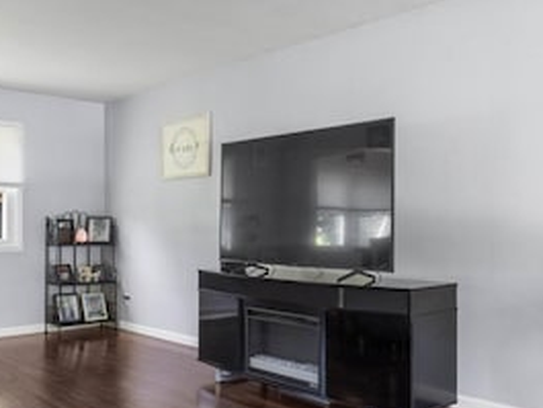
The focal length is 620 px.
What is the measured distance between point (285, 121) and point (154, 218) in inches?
76.2

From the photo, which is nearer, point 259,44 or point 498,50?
point 498,50

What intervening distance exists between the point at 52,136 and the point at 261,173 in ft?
10.1

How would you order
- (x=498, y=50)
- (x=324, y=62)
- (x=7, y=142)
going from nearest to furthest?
(x=498, y=50) < (x=324, y=62) < (x=7, y=142)

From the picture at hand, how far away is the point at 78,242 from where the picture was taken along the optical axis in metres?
6.16

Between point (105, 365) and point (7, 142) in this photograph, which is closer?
point (105, 365)

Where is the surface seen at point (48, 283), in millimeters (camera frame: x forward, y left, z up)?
(6132, 2204, -793)

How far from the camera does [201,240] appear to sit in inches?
210

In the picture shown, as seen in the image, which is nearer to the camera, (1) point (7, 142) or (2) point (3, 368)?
(2) point (3, 368)

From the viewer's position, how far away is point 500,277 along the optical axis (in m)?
3.36

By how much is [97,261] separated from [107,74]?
2102 millimetres

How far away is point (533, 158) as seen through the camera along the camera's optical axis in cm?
326

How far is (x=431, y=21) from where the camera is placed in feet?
12.3

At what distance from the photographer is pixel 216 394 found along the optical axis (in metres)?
3.93

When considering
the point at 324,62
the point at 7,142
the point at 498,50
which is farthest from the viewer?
the point at 7,142

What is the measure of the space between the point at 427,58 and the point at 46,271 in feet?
14.0

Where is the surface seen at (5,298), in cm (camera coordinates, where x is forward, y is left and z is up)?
(594, 255, -91)

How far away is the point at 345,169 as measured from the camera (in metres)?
3.60

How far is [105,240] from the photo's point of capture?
6.32 m

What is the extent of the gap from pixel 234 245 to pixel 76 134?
9.70ft

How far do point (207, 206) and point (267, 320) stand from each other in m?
1.63

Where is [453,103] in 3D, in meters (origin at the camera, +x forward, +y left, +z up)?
(3.61, -1.06, 0.58)

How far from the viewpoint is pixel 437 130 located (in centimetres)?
369
